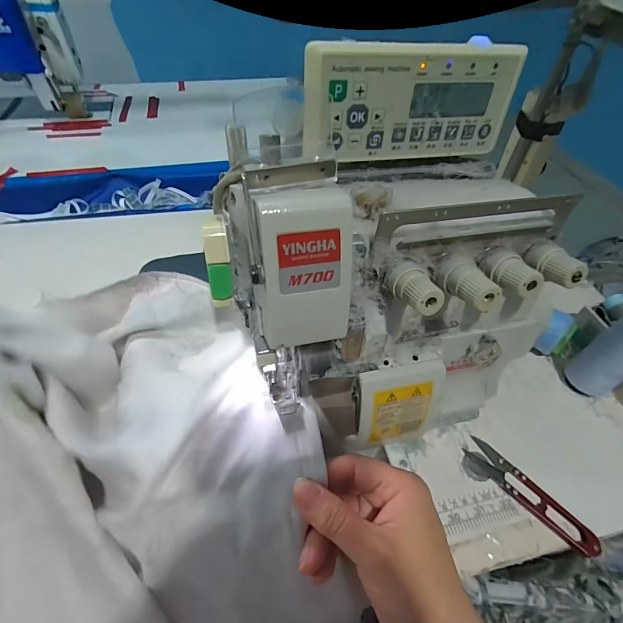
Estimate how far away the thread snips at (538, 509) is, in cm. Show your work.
Endpoints: (463, 448), (600, 554)
Physical size ≈ 15.5 cm
Size in the image = √((600 − 463)² + (554 − 448)²) = 173 px
Focal length ≈ 360 px
Distance = focal length × physical size / size in the image = 360 × 15.5 / 173 = 32.3 cm
